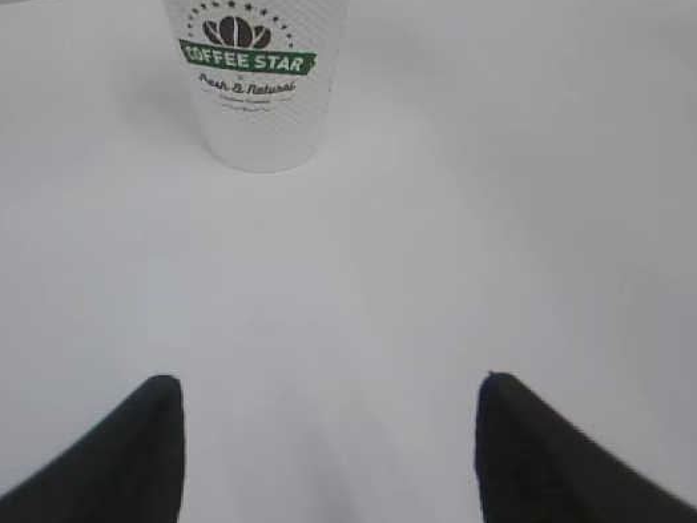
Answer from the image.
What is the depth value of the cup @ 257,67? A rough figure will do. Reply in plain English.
By my estimate, the cup @ 257,67 is 0.26 metres from the camera.

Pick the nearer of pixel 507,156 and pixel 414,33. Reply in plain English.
In the depth comparison of pixel 507,156 and pixel 414,33, the closer one is pixel 507,156.

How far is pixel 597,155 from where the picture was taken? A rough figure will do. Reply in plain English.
The estimated depth of pixel 597,155 from the camera is 0.32 metres.

